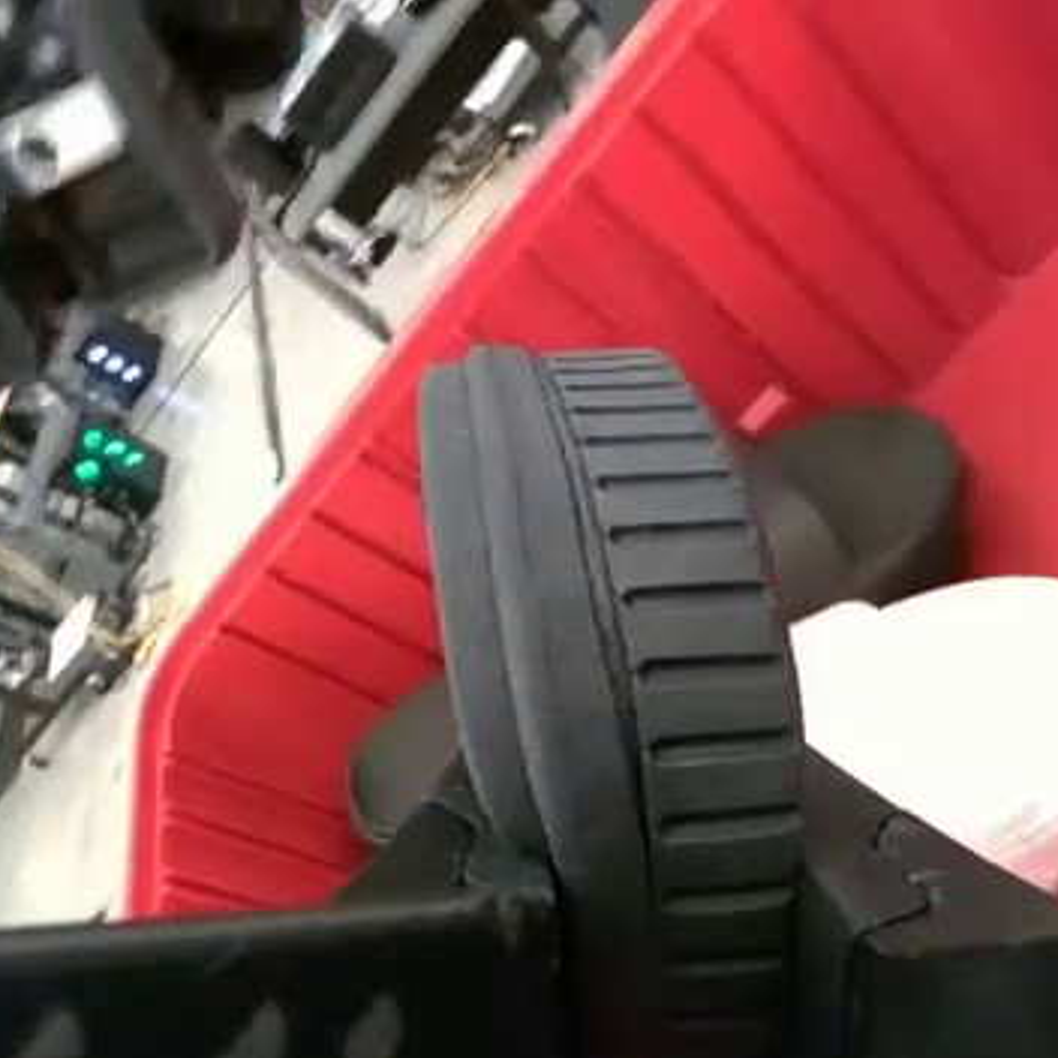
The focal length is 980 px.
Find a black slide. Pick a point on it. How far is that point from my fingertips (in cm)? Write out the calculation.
Where the fingertips would meet: at (639, 718), depth ~ 11.0 cm
Black slide: at (614, 599), depth ~ 7.6 cm
Forward = object depth - fingertip depth = 7.6 - 11.0 = -3.4 cm
Right of the fingertips ~ -0.5 cm
Down from the fingertips ~ -1.5 cm
Distance = sqrt(forward**2 + right**2 + down**2) = sqrt((-3.4)**2 + (-0.5)**2 + (-1.5)**2) = 3.7 cm
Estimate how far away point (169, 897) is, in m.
0.321
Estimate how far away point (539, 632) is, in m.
0.075
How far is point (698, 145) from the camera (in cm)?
34.8
